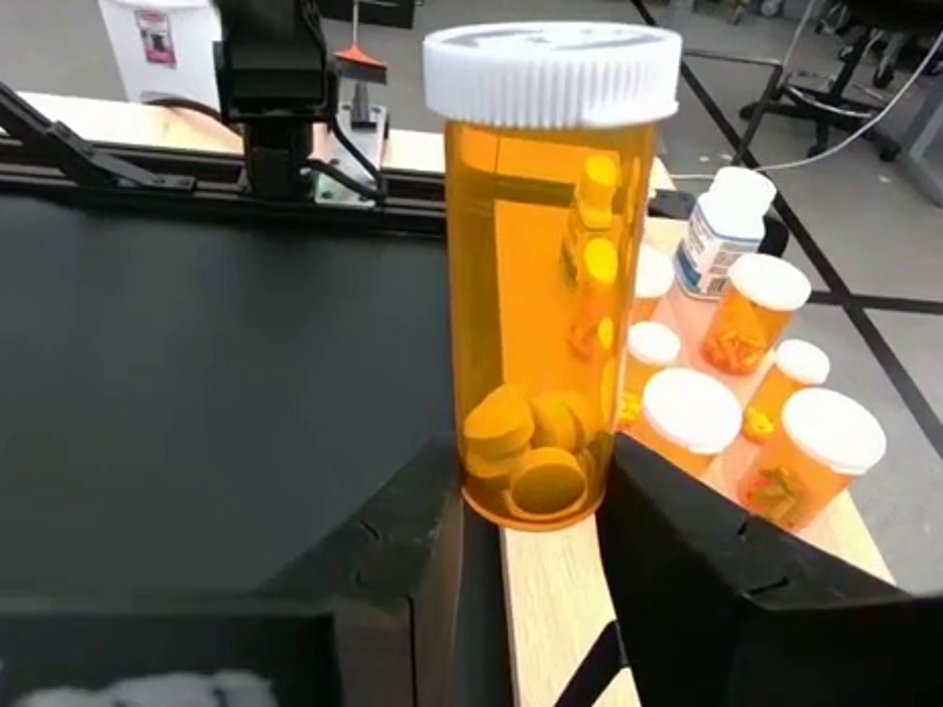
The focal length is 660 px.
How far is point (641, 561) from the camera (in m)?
0.081
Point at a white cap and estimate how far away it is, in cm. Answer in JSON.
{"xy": [531, 74], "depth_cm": 6.5}
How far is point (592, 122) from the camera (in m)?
0.067
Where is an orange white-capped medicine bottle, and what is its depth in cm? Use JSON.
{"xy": [803, 364], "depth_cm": 34.1}
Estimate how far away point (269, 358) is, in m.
0.436
